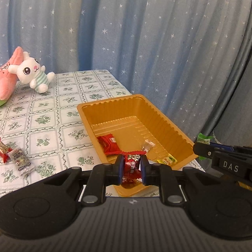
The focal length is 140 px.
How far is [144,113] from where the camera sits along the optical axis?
43.8 cm

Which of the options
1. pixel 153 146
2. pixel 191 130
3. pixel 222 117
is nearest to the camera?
pixel 153 146

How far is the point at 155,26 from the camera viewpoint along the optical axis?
652 mm

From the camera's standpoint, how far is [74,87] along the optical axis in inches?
21.93

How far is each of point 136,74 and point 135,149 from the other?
62.4cm

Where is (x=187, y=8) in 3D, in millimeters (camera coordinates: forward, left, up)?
(543, -322, 636)

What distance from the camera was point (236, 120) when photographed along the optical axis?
2.776 ft

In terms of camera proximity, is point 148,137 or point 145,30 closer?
point 148,137

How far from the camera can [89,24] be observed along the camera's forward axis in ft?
2.011

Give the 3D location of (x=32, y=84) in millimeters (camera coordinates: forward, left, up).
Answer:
(437, 349, 150)

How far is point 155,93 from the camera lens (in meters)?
0.929

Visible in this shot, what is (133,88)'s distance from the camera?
3.035 ft

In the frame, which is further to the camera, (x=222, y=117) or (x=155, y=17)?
(x=222, y=117)

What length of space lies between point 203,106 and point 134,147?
0.964m

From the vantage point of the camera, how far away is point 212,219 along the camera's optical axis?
4.1cm

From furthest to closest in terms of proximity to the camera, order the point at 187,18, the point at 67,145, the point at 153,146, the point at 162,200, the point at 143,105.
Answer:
the point at 187,18
the point at 143,105
the point at 153,146
the point at 67,145
the point at 162,200

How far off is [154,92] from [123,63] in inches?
11.04

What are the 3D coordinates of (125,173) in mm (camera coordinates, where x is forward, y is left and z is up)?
(134, 1, -45)

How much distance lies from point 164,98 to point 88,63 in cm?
52.9

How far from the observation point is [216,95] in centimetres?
96.7

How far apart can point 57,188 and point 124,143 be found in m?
0.314

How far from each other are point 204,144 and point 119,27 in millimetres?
710

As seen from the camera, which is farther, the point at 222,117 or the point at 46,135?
the point at 222,117
